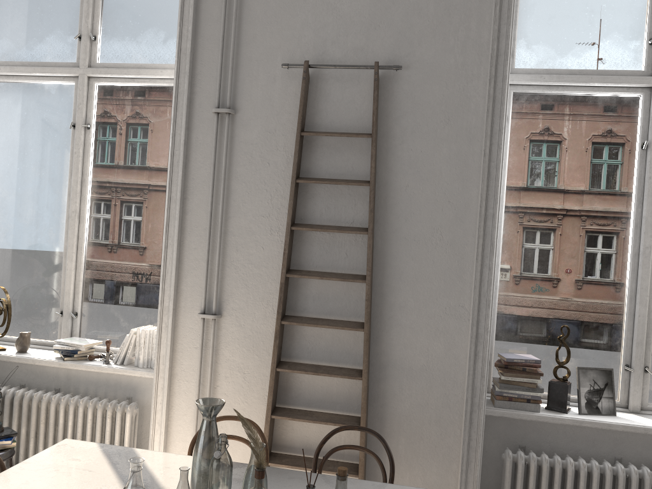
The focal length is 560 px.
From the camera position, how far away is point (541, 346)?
3408 millimetres

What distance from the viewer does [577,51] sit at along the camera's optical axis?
11.1 ft

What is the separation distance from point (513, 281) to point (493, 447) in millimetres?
978

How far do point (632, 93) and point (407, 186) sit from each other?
4.93 feet

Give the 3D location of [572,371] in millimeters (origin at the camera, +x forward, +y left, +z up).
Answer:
(3380, -1477, -731)

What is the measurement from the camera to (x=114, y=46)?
3.88 metres

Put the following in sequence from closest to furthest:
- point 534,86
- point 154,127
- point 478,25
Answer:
point 478,25 → point 534,86 → point 154,127

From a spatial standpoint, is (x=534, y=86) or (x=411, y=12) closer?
(x=411, y=12)

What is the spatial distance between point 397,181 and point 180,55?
145cm

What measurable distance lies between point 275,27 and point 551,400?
2623mm

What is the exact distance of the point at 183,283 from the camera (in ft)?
10.7

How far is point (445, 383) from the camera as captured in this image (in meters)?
3.00

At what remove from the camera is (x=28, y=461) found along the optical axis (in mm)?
2437

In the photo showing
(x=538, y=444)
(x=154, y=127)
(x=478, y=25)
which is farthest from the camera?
(x=154, y=127)

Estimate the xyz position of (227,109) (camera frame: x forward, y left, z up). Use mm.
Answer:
(3151, 549, 782)

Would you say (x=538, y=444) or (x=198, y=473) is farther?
(x=538, y=444)

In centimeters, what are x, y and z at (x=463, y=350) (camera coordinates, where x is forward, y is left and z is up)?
(299, -73, -54)

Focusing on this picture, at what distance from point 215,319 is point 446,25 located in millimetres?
2041

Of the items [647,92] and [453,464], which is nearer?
[453,464]

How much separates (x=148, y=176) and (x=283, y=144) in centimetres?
119

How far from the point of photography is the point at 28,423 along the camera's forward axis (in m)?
3.57

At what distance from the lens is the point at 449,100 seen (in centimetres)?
301

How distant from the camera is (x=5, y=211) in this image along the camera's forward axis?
4.02 m
